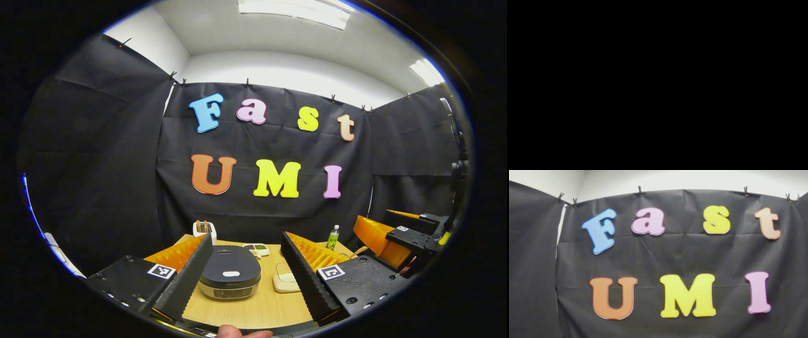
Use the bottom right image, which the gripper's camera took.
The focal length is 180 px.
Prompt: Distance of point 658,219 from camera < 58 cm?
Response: no

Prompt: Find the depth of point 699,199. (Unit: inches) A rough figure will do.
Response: 47 in

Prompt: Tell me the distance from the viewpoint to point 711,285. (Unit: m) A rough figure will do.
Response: 1.04 m

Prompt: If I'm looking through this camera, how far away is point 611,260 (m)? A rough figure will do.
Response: 1.13 m

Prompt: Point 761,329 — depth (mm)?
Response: 864 mm

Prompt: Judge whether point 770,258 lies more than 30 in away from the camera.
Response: yes

